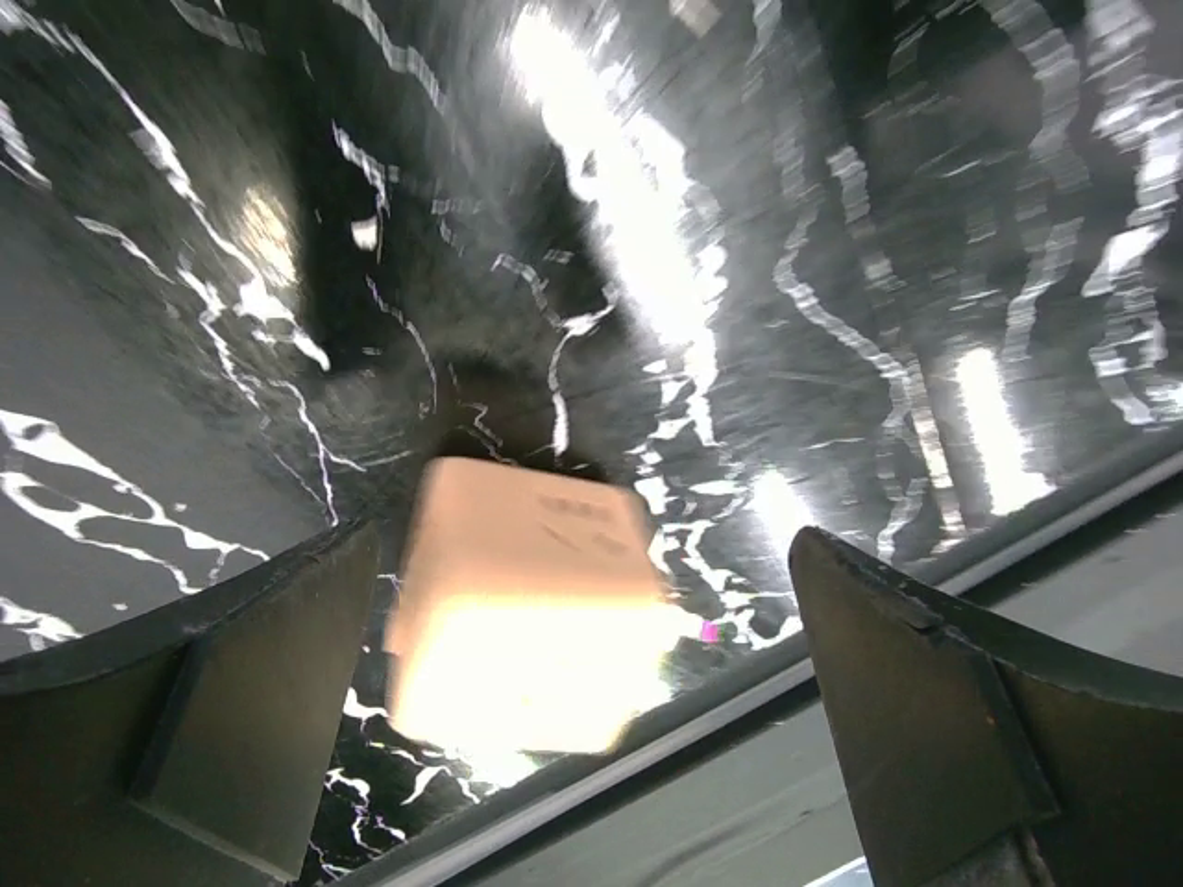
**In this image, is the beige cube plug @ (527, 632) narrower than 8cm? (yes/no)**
Yes.

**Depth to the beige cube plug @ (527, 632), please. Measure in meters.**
0.162m.

